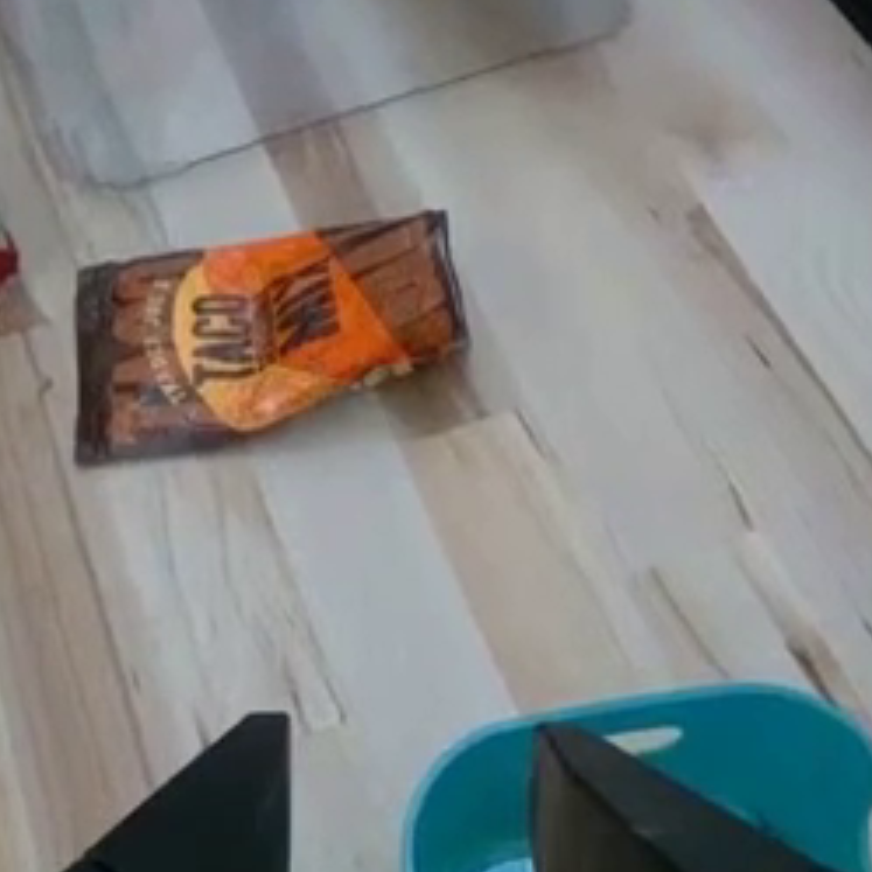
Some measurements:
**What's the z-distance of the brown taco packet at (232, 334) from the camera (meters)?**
about 0.361m

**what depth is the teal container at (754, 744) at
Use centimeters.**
about 25.5cm

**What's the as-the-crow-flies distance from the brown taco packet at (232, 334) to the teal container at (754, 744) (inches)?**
about 7.8in

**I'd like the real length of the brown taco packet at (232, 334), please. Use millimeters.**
about 121mm

